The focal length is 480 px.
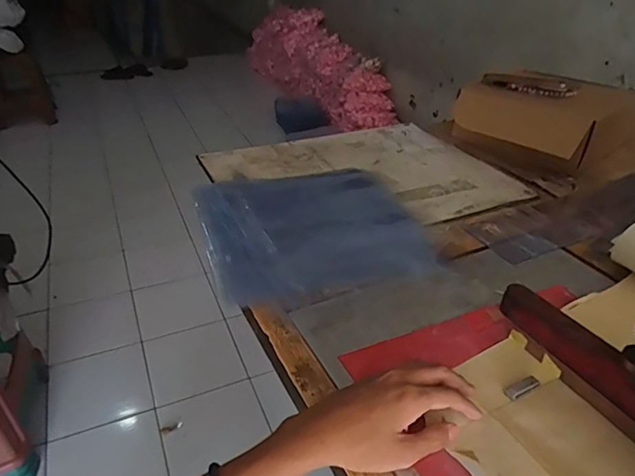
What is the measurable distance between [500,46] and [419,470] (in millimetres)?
2197

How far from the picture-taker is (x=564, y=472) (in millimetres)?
389

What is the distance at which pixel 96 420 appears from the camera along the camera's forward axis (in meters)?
1.385

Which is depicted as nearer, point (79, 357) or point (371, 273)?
point (371, 273)

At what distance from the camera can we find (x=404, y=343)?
505mm

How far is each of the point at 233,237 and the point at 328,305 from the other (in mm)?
157

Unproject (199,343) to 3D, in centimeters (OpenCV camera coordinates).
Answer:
(-40.0, 36.0, 161.9)

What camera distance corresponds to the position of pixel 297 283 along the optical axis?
0.566 m

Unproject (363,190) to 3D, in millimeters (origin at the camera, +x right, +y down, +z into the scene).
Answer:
(73, -75, 758)

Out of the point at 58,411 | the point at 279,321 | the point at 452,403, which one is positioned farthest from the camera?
the point at 58,411

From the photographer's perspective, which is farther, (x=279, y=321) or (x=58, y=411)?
(x=58, y=411)

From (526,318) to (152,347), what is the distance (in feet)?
4.596

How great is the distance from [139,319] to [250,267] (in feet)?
4.115

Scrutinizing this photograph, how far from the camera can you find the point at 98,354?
1.575m

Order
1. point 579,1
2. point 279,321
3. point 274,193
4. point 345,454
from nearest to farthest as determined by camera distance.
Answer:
point 345,454 → point 279,321 → point 274,193 → point 579,1

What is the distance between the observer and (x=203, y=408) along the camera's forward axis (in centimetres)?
145.6

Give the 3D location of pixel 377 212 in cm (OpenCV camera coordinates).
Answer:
(8.9, -3.8, 70.7)

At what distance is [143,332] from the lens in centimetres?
164.2

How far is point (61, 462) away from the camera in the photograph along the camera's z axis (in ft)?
4.204

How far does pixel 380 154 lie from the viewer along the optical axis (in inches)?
35.35

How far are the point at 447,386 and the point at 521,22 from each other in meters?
2.050

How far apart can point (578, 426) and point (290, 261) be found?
1.127 ft

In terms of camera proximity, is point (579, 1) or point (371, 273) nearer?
point (371, 273)
